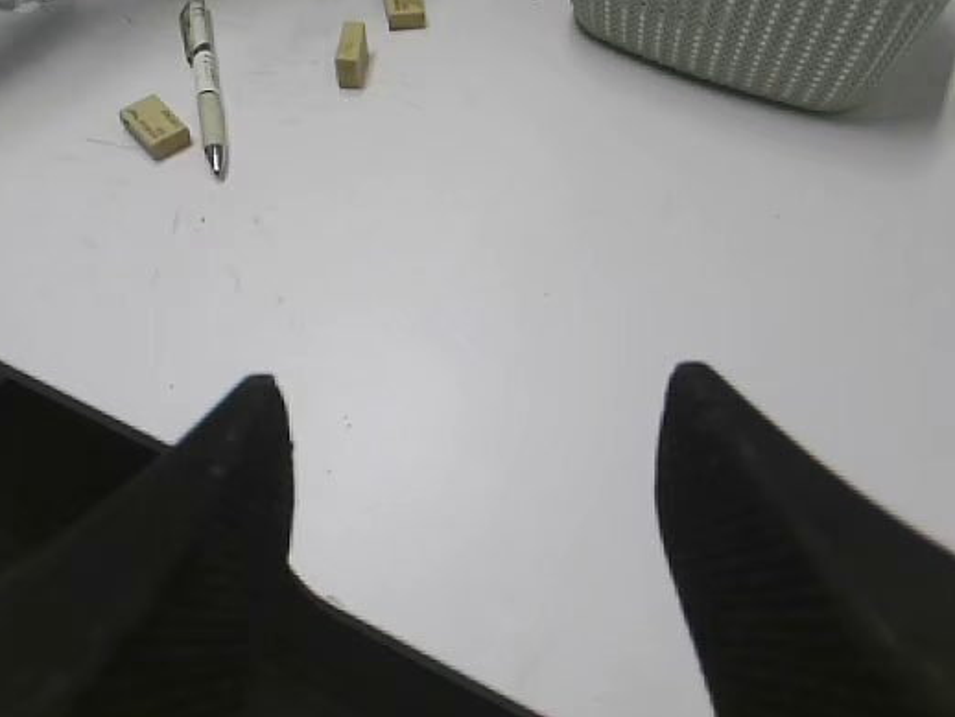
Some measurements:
Does the extended centerline of the gripper come within 3 centimetres of the small olive-tan eraser located at 351,58? Yes or no?
no
Left or right of the claw is the yellow eraser located at 163,135?
left
Robot, how far forward along the tool axis is the yellow eraser located at 163,135 from your fingertips (cm)? No need to be exact.
33
